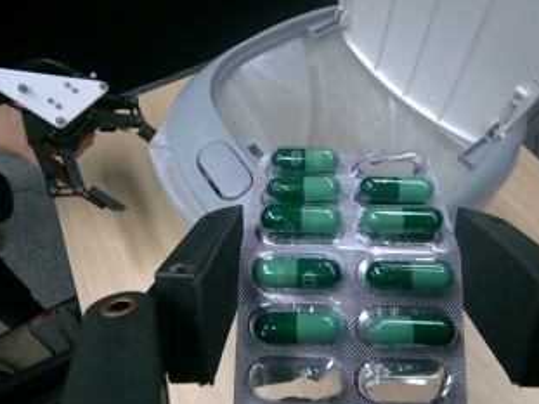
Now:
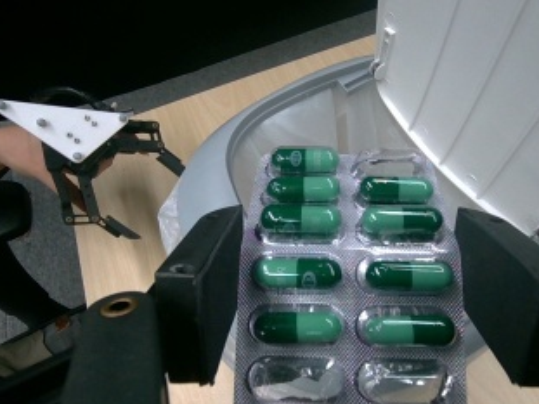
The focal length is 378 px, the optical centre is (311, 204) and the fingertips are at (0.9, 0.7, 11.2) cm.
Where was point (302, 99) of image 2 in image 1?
[276, 45]
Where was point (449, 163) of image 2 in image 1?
[411, 94]
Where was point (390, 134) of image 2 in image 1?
[358, 80]
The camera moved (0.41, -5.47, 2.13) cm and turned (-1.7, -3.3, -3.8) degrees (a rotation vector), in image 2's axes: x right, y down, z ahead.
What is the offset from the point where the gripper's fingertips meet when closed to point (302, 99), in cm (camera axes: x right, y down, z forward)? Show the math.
In image 1: (276, 45)
Lens distortion: small
Corrected for the turn = (276, 45) rotated by (1.7, 3.3, 3.8) degrees = (309, 31)
Shift in y = 31 - 99 = -68 px
Pixels from centre = 31 - 204 = -173 px
Depth = (focal length * move down - pixels from centre * move ahead) / shift = (378 * (-5.47) - (-173) * 2.13) / (-68) = (-2067.66 - (-368.49)) / (-68) = -1699.17 / (-68) = 25.0 cm
Right of the camera = (x - centre x) * depth / focal length = (302 - 311) * 25.0 / 378 = -0.6 cm
Down from the camera = (y - centre y) * depth / focal length = (99 - 204) * 25.0 / 378 = -6.9 cm
Offset = (right, down, depth) - fingertips = (-0.6, -6.9, 25.0) - (0.9, 0.7, 11.2) = (-1.5, -7.6, 13.8) cm
Is that point where the fingertips would close? no
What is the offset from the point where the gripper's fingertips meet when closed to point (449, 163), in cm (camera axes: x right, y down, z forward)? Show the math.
In image 1: (411, 94)
Lens distortion: small
Corrected for the turn = (411, 94) rotated by (1.7, 3.3, 3.8) degrees = (443, 87)
Shift in y = 87 - 163 = -76 px
Pixels from centre = 87 - 204 = -117 px
Depth = (focal length * move down - pixels from centre * move ahead) / shift = (378 * (-5.47) - (-117) * 2.13) / (-76) = (-2067.66 - (-249.21)) / (-76) = -1818.45 / (-76) = 23.9 cm
Right of the camera = (x - centre x) * depth / focal length = (449 - 311) * 23.9 / 378 = 8.7 cm
Down from the camera = (y - centre y) * depth / focal length = (163 - 204) * 23.9 / 378 = -2.6 cm
Offset = (right, down, depth) - fingertips = (8.7, -2.6, 23.9) - (0.9, 0.7, 11.2) = (7.8, -3.3, 12.7) cm
Is that point where the fingertips would close? no
